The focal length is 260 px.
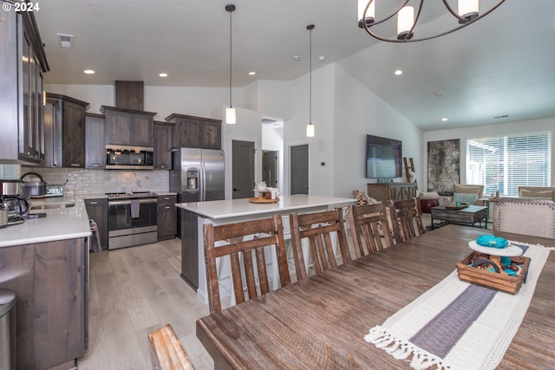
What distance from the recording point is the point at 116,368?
1.72m

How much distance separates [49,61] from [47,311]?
3.79 meters

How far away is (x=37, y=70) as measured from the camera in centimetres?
220

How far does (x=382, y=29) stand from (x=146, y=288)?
16.8ft

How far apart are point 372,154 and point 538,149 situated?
4792 mm

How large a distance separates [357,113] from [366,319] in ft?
19.6

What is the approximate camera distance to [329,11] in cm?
344

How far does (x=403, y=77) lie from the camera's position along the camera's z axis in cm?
584

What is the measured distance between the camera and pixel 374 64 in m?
5.51

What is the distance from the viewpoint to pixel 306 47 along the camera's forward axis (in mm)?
4453

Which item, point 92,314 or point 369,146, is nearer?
point 92,314

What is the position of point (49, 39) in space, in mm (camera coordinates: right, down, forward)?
(-2776, -1776, 3188)

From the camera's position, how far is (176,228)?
16.2ft

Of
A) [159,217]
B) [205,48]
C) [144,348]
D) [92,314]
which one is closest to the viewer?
[144,348]

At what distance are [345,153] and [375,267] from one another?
4.74 m

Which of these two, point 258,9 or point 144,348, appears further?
point 258,9

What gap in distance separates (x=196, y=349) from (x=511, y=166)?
9476 millimetres

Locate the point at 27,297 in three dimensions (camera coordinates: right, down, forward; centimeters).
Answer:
(-147, 66, 154)

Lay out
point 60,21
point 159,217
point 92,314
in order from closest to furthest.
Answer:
point 92,314
point 60,21
point 159,217

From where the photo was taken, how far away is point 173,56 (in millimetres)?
4086

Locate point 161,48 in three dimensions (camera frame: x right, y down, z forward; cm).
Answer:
(-166, -196, 375)

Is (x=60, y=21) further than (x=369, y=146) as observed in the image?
No

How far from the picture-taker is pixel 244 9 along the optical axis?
10.2 ft
